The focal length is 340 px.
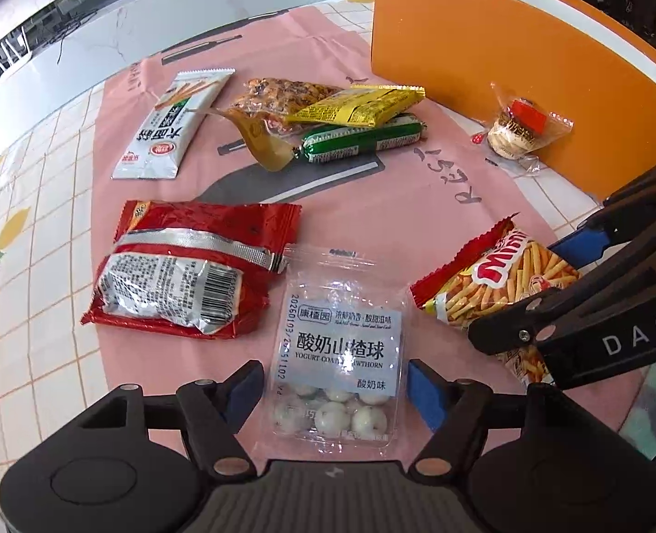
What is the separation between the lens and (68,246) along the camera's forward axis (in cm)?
20.1

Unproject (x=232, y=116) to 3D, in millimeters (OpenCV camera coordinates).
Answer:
(-62, -97, 202)

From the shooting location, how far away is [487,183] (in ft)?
0.702

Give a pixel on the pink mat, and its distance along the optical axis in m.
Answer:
(379, 218), 0.200 m

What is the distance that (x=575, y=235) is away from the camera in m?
0.141

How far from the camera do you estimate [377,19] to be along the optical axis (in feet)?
0.745

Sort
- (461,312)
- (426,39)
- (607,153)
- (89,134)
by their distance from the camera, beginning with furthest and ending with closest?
(89,134) > (426,39) > (607,153) > (461,312)

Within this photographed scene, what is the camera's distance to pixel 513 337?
0.391ft

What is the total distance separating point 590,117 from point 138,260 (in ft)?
0.977

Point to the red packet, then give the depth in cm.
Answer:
[190, 273], 15.6 cm

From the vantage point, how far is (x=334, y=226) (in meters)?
0.198

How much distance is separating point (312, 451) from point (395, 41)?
294 millimetres

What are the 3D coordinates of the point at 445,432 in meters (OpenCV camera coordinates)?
(0.027, 0.038, 0.070)

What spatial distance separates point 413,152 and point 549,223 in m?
0.108

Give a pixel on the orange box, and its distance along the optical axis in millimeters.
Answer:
[516,66], 184 millimeters

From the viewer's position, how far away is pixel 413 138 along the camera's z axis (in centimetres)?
22.2

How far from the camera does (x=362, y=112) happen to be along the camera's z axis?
7.64 inches

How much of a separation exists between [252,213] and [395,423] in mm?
130

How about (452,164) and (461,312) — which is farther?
(452,164)
